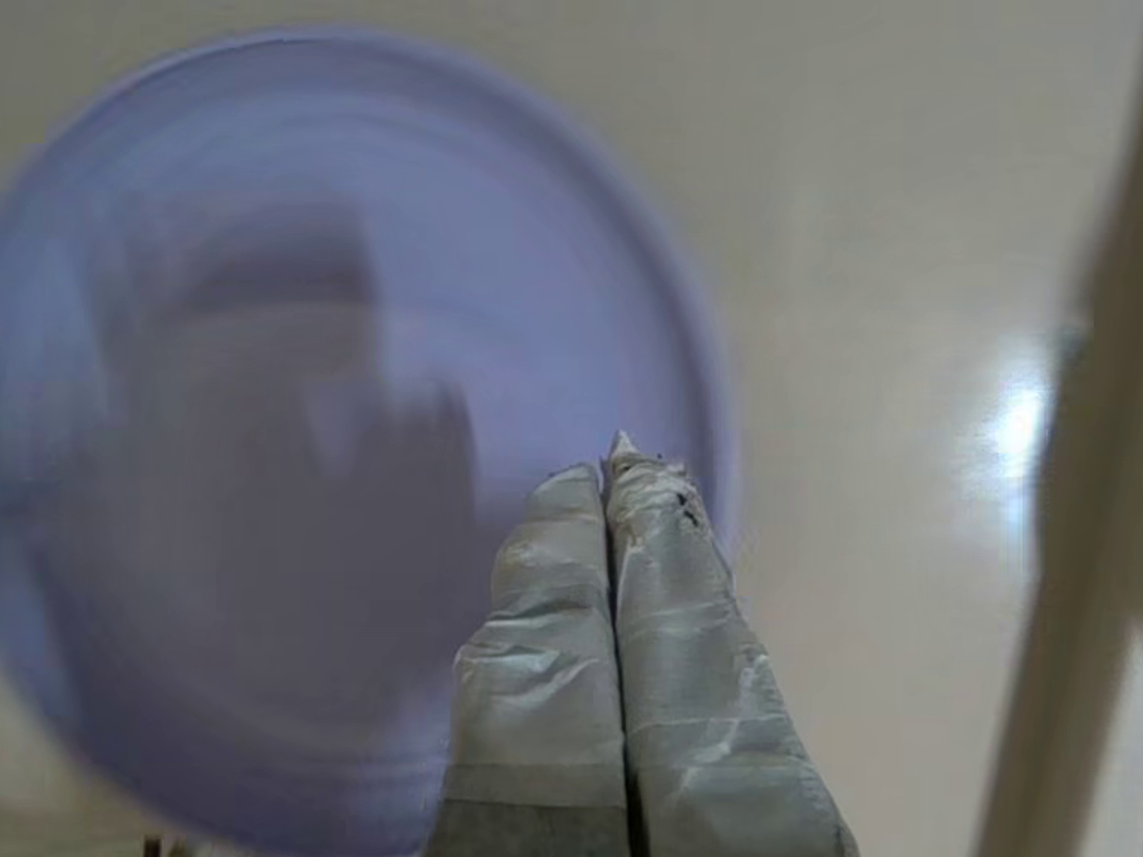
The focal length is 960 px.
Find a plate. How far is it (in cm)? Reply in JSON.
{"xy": [315, 447], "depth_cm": 24.5}
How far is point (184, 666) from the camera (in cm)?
25.9
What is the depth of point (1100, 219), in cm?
21.0
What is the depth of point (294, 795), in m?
0.254
